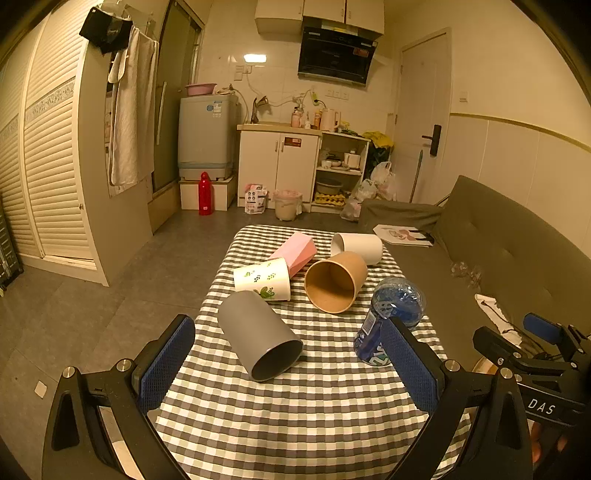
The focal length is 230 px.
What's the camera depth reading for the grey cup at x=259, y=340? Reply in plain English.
Maybe 8.8 inches.
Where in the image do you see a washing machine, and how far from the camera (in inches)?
x=206, y=134, 66.2 inches
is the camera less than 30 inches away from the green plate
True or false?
This image doesn't seem to have a green plate in it.
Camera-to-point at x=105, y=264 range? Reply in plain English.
I'd say 37.4 inches.
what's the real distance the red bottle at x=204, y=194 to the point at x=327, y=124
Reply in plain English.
Around 52.0 inches.
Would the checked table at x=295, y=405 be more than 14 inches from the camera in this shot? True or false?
False.
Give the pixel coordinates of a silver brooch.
I can't answer that: there isn't a silver brooch in the photo.
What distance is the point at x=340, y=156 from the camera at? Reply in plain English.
It's roughly 84.8 inches from the lens.
